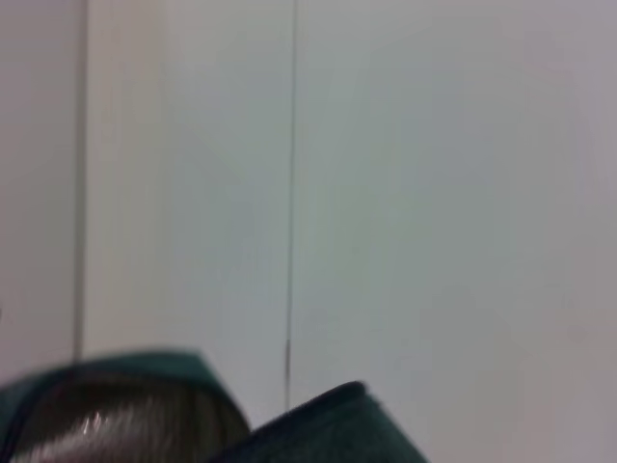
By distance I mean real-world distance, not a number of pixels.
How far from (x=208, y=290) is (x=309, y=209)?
0.253m

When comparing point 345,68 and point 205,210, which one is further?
point 205,210

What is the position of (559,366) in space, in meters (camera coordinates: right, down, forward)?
(0.175, 0.094, 0.420)

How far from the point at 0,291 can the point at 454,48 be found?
1135mm

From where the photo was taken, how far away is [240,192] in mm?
748

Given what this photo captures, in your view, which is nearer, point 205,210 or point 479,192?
point 479,192

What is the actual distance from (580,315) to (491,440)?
0.422ft

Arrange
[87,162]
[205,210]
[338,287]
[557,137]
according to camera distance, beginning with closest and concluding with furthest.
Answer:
[557,137] < [338,287] < [205,210] < [87,162]

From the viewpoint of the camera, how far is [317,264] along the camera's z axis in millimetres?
628

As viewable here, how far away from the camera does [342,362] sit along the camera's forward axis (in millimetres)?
600

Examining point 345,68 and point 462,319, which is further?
point 345,68

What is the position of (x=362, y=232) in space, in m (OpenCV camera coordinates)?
(0.047, -0.001, 0.573)

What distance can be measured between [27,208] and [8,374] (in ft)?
1.186

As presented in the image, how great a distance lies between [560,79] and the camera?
16.36 inches

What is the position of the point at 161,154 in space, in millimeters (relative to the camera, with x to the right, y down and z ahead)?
(-245, -127, 935)

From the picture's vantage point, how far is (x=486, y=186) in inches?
18.27

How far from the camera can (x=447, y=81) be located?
0.491 meters

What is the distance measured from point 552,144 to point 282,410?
43.0 cm

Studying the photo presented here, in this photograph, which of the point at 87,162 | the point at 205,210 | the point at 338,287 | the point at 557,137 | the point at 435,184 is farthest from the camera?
the point at 87,162

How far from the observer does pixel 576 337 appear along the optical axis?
411 mm

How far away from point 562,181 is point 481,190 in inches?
2.60

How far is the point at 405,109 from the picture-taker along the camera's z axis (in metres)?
0.527

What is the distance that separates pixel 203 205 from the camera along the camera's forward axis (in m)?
0.825
